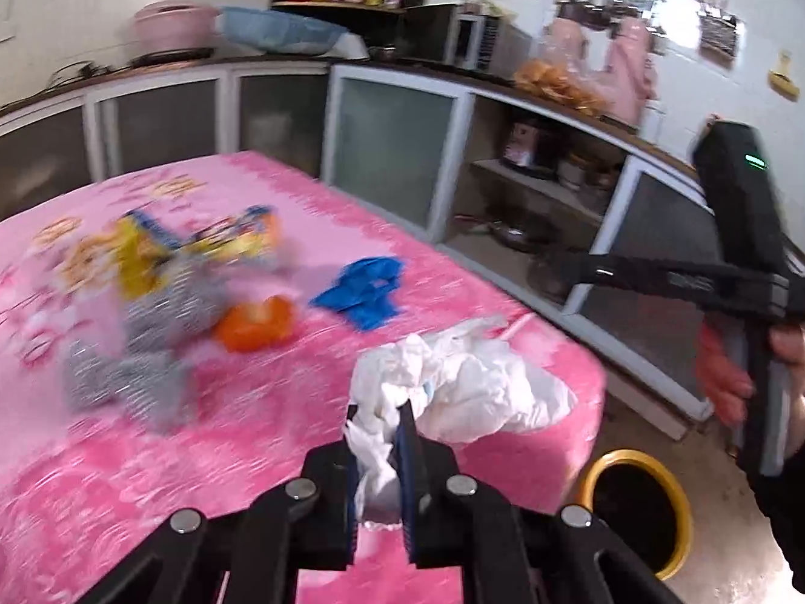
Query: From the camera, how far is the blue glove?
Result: about 32.7cm
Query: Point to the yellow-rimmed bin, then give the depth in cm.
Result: <637, 512>, 54.5cm
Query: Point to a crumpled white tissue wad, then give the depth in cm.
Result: <467, 379>, 13.2cm
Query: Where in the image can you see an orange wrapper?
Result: <255, 325>
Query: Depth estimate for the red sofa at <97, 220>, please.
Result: I can't tell, because I don't see any red sofa.
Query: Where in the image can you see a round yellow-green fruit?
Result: I can't tell, because I don't see any round yellow-green fruit.
